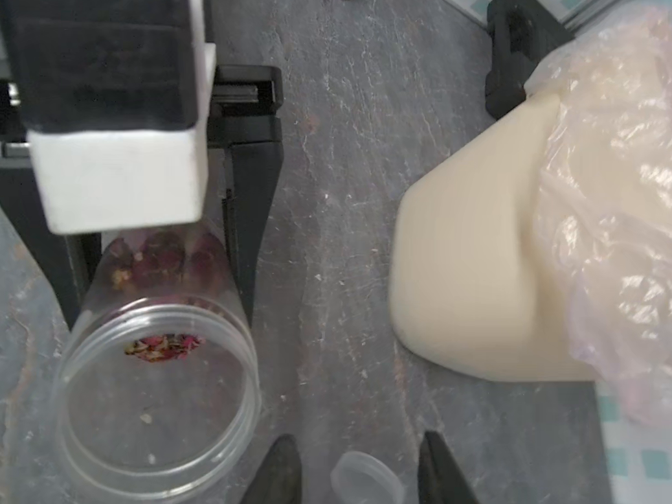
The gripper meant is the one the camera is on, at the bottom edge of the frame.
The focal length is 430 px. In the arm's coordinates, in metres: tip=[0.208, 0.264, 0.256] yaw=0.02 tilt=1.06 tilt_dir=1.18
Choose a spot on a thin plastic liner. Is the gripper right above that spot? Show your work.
Thin plastic liner: pixel (667, 240)
Going straight down, the gripper lands at: (139, 455)
Error right in the picture: about 0.165 m
Error up in the picture: about 0.088 m
Picture right, in the arm's axes = (cos(yaw), sin(yaw)) = (cos(0.02), sin(0.02)) = (1.000, 0.020)
Picture up, in the arm's axes = (-sin(yaw), cos(yaw)) = (-0.020, 1.000)
Move = error right * picture right + error up * picture up = 0.165 * (1.000, 0.020) + 0.088 * (-0.020, 1.000) = (0.163, 0.091) m
Target = tip + move = (0.208, 0.264) + (0.163, 0.091) = (0.371, 0.355) m
Distance to move = sqrt(0.163^2 + 0.091^2) = 0.187 m
Lined up (within 0.02 m)? 0.187 >= 0.02, so no
